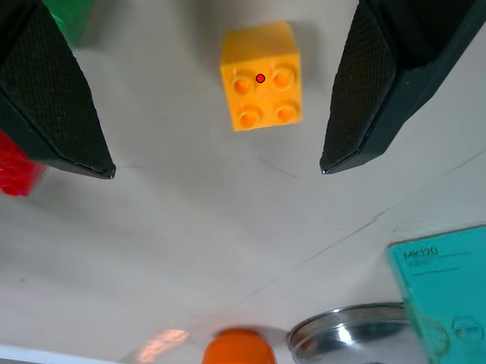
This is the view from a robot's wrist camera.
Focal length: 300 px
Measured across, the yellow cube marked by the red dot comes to 3.1 centimeters.
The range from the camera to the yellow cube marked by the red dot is 11.9 centimeters.
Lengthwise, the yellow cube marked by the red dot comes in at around 4.6 centimeters.
